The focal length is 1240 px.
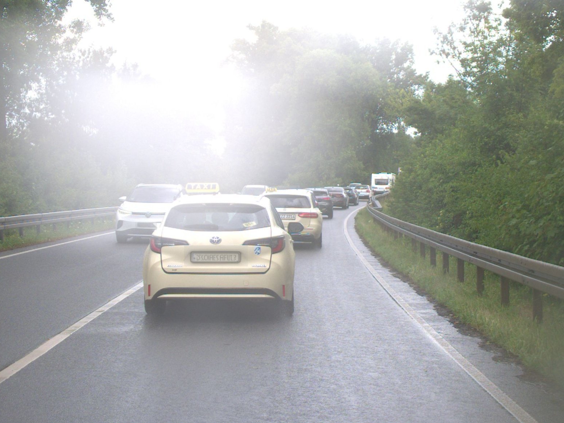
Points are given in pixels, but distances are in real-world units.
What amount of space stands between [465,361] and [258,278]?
3.04m

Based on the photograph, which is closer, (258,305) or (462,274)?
(258,305)

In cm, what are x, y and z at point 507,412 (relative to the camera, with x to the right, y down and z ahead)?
(155, 137, 851)

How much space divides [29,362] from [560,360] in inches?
176

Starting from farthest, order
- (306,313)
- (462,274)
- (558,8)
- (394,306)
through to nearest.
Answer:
(462,274) > (558,8) > (394,306) > (306,313)

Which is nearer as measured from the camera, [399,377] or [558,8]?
[399,377]

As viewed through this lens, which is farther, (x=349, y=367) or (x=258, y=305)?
(x=258, y=305)

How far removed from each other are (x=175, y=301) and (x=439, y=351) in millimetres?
3147

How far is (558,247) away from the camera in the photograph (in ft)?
65.5

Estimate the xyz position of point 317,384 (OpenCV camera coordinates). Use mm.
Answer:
(277, 1334, 9645)

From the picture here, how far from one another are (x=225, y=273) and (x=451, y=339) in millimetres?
2491

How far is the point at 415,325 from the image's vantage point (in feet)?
46.0

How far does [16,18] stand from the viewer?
3053cm

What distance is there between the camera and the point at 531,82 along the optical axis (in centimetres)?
2772

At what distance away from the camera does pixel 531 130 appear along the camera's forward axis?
26.8 meters

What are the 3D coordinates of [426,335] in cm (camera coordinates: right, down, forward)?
(152, 129, 1306)

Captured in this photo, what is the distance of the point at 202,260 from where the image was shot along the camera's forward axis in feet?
44.3

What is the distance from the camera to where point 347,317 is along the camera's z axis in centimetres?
1474

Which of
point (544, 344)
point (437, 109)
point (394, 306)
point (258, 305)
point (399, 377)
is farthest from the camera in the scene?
point (437, 109)

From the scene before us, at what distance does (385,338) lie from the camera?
12.8 metres

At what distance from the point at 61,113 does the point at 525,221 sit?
57615 mm

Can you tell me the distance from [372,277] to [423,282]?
159 centimetres

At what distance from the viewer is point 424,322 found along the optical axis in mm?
14243
